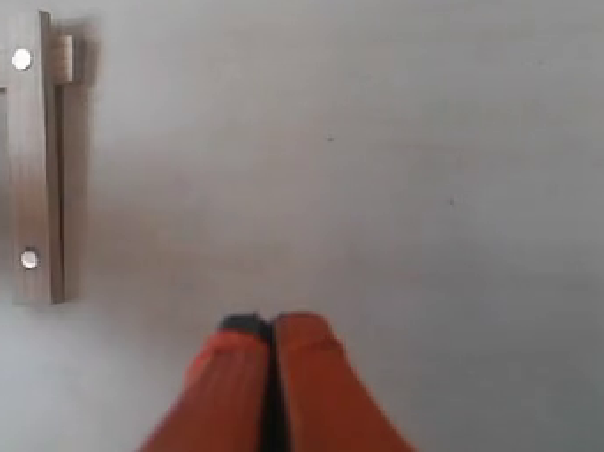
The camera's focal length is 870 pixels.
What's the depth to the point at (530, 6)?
26 centimeters.
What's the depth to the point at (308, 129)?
29 centimeters.
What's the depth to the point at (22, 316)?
33 centimeters.
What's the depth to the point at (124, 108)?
31 centimeters.
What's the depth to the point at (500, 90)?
26 centimeters.
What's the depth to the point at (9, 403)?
33 centimeters.
